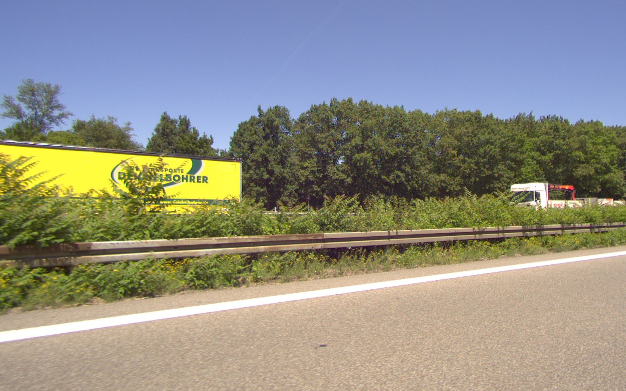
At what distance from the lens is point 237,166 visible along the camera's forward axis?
19338 mm

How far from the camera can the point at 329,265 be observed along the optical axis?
7.29 meters

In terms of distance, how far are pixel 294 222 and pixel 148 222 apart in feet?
8.57

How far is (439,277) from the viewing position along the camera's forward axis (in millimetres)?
6485

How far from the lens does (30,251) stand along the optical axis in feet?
16.6

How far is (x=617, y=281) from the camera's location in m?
6.45

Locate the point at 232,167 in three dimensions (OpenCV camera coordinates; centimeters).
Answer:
(-425, -140, 1917)

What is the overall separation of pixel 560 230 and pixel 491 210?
347 centimetres

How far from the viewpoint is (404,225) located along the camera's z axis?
337 inches

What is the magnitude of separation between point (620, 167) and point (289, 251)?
90.4m

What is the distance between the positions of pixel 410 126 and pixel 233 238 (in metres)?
55.4

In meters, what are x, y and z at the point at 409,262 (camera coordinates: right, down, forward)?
(2.11, 1.42, 7.93)

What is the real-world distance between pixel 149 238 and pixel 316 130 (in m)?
64.4

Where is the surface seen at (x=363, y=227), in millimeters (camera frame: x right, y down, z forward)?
(1106, 679, 7933)

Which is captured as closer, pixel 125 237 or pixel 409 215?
pixel 125 237

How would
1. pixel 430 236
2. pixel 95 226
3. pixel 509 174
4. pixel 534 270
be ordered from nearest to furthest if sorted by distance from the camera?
pixel 95 226 < pixel 534 270 < pixel 430 236 < pixel 509 174

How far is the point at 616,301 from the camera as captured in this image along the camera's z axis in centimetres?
532

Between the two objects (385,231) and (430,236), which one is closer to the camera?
(385,231)

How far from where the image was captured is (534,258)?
345 inches

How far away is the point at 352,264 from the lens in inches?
291

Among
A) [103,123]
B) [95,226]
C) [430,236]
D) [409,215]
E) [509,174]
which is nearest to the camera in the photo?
[95,226]

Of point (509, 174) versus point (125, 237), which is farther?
point (509, 174)

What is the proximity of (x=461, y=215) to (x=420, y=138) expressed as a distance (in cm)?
5217
